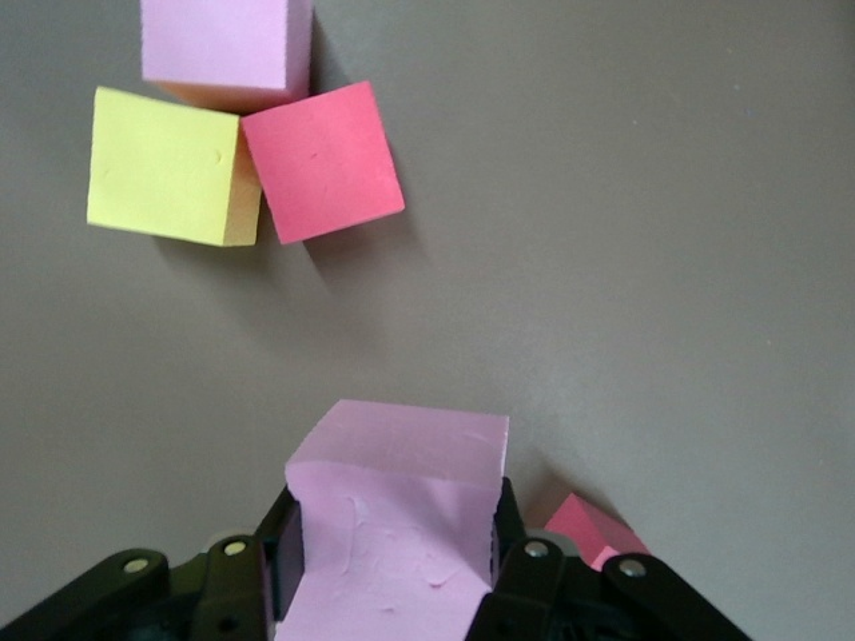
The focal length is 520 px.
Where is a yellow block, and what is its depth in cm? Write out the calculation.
Position in the image: (174, 172)
Edge pixels: (164, 235), (185, 106)
Span in pixels = sqrt((185 - 164)^2 + (235 - 106)^2) = 131 px
Actual span ≈ 5.9 cm
Depth = focal length * actual span / span in pixels = 520 * 5.9 / 131 = 23.4 cm
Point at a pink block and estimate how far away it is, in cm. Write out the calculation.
Position in the image: (322, 156)
Edge pixels: (305, 100), (343, 227)
Span in pixels = sqrt((343 - 305)^2 + (227 - 100)^2) = 133 px
Actual span ≈ 5.9 cm
Depth = focal length * actual span / span in pixels = 520 * 5.9 / 133 = 23.1 cm
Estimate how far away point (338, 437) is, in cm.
15.1
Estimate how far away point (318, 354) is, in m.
0.317
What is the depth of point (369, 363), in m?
0.320
